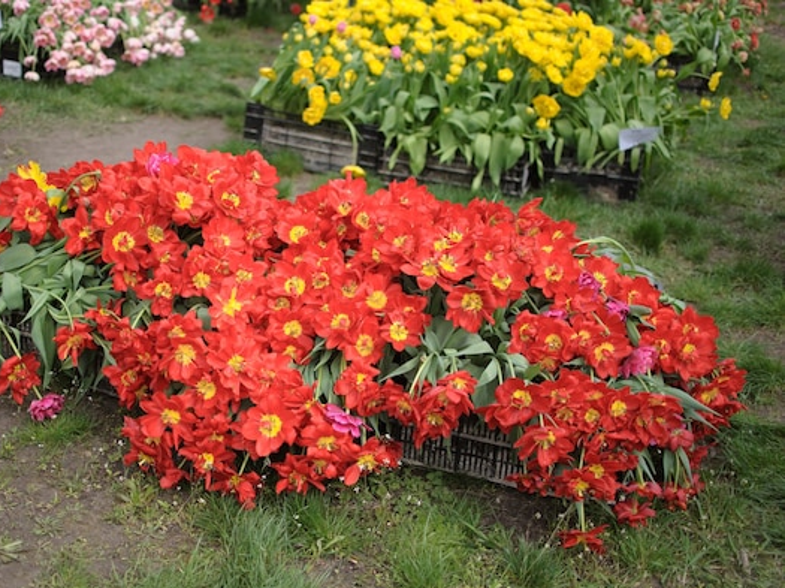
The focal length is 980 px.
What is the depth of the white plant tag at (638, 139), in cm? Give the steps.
Endpoints: (618, 142), (659, 129)
Real size ≈ 23.7 cm
Size in pixels = √((659 − 618)² + (142 − 129)²) = 43 px
Depth = focal length × real size / size in pixels = 980 × 23.7 / 43 = 540.1 cm
